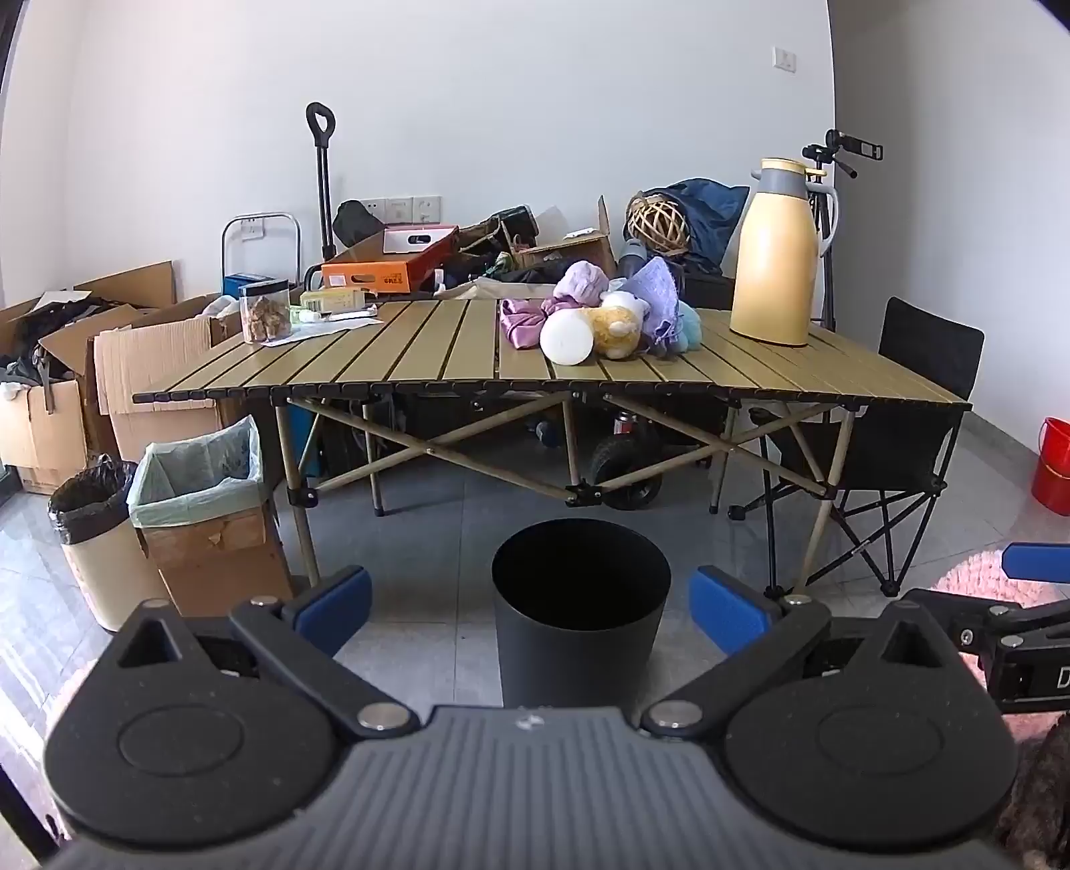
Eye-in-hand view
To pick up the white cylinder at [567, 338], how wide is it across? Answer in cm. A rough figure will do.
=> 6 cm
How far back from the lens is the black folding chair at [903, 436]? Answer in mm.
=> 818 mm
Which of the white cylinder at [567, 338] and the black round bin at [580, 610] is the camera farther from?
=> The black round bin
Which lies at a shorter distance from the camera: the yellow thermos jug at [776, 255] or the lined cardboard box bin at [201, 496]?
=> The lined cardboard box bin
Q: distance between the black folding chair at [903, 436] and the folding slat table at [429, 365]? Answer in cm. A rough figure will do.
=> 92 cm
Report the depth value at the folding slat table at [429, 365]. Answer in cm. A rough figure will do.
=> 56 cm
